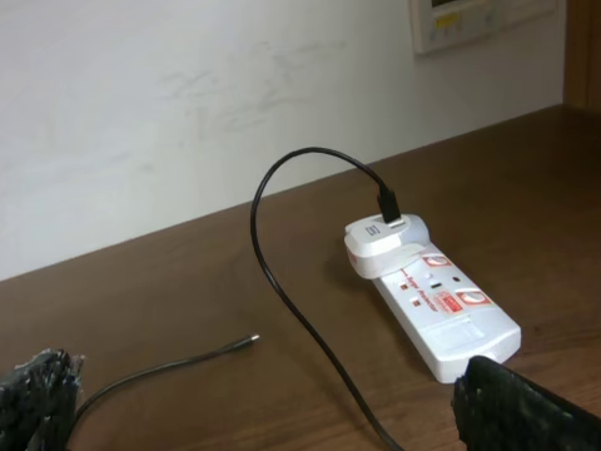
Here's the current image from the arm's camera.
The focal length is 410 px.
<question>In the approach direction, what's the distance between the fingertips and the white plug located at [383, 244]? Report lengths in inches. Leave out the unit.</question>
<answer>9.3</answer>
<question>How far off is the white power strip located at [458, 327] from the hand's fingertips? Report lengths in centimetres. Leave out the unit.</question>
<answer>23.5</answer>
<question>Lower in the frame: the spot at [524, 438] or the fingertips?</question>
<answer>the spot at [524, 438]</answer>
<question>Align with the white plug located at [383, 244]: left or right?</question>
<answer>right</answer>
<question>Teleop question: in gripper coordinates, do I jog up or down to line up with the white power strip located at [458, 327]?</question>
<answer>down</answer>
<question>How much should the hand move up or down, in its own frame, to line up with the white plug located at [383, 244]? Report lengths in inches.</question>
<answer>3.5 down</answer>
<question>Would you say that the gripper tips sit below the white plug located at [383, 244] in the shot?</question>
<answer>yes</answer>
